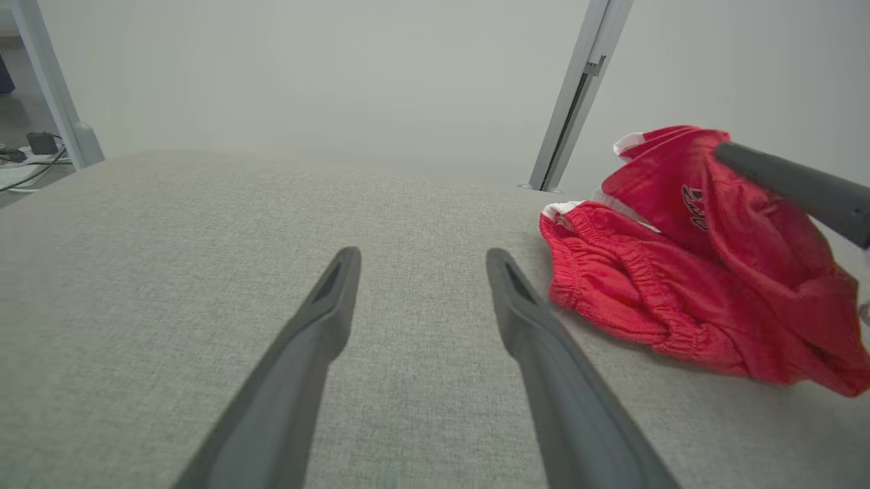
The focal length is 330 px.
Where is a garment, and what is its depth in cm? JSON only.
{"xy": [631, 292], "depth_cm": 21.3}
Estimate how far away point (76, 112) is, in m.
0.670
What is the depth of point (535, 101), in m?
0.624
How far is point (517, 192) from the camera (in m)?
0.393
